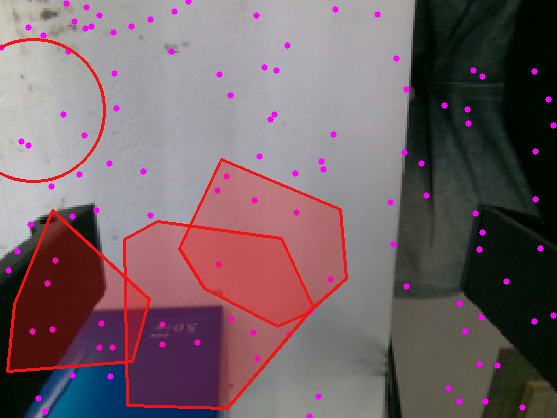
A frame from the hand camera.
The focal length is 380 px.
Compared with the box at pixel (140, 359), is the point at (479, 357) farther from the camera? yes
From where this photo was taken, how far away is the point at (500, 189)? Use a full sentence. Looking through the camera, the point at (500, 189) is about 0.369 meters away.
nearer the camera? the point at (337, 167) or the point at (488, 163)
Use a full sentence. Looking at the point at (337, 167) and the point at (488, 163), what sits nearer the lens is the point at (337, 167).
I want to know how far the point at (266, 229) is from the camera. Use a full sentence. As far as I can tell, the point at (266, 229) is 0.297 meters from the camera.
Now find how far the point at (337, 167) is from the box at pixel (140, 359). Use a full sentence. Measured point to point, the box at pixel (140, 359) and the point at (337, 167) are 0.196 meters apart.
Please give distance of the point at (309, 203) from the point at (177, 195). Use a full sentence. Taking depth into account, the point at (309, 203) and the point at (177, 195) are 0.101 meters apart.
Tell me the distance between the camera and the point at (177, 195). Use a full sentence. The z-distance from the camera to the point at (177, 195) is 0.280 meters.
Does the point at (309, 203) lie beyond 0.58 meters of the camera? no
